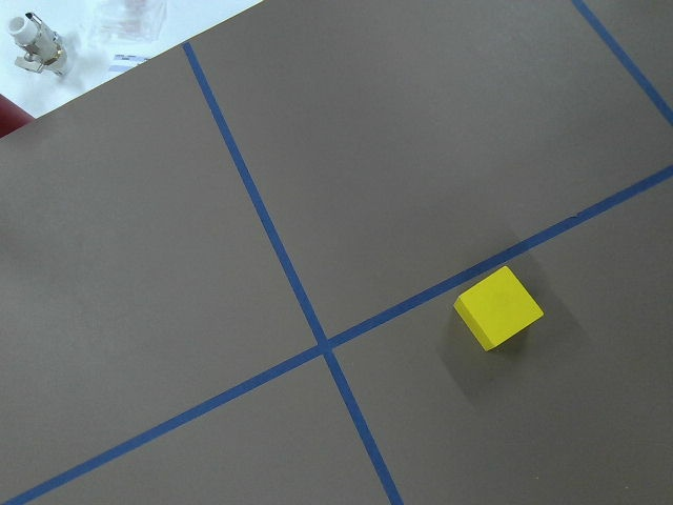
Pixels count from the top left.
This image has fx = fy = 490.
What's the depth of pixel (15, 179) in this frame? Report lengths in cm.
56.8 cm
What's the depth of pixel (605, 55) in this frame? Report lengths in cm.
50.2 cm
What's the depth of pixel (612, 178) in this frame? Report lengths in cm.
46.9 cm
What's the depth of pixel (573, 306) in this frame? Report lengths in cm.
44.5 cm
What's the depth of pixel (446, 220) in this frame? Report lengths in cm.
48.2 cm
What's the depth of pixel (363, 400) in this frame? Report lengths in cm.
45.1 cm
